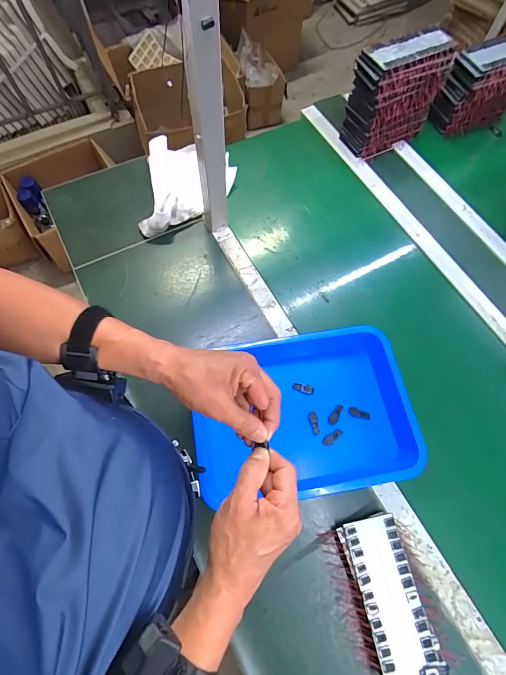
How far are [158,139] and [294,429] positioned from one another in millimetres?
723

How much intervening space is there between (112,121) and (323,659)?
1.867 meters

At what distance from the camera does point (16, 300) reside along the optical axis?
326 mm

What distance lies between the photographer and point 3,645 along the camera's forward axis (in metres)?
0.174

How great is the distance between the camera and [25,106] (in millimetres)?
1489

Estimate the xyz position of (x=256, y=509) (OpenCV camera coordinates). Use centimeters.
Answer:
(0.3, 16.3, 33.3)

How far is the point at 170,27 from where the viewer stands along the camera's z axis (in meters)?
1.783

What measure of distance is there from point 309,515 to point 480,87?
1.035m

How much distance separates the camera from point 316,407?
628 millimetres

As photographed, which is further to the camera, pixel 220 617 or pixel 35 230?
pixel 35 230

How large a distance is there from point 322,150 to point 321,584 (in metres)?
0.938

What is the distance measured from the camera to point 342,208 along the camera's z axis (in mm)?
817

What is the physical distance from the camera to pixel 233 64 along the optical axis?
159.4 centimetres

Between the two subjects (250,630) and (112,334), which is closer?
(112,334)

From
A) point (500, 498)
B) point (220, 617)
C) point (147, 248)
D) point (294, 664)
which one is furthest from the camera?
point (500, 498)

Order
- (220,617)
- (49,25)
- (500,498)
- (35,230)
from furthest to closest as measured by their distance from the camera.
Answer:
(49,25) > (35,230) > (500,498) > (220,617)

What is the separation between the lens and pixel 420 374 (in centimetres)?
87.5

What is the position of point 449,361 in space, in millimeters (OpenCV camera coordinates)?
(473, 58, 845)

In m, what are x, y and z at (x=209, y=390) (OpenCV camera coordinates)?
(-0.043, 0.052, 0.345)

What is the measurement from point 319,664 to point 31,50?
80.32 inches

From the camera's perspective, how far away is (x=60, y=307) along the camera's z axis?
1.126ft

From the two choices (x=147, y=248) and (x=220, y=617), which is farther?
(x=147, y=248)

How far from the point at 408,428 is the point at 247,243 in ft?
1.609
